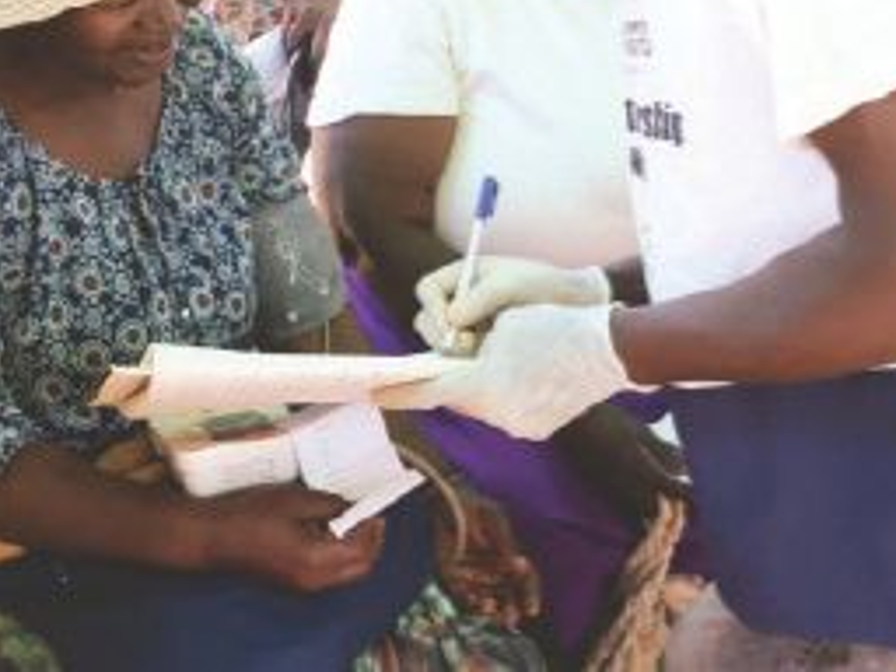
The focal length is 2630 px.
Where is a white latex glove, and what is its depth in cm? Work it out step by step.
Pixel: (526, 372)
Opposite edges: (379, 404), (614, 348)
Apparent size = sqrt((614 - 379)^2 + (404 - 348)^2) = 242 px
True size: about 18.7 cm
Distance = focal length * true size / apparent size = 2630 * 18.7 / 242 = 203.2 cm
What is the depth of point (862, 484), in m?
1.780
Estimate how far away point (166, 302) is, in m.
2.231
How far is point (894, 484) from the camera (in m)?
1.764
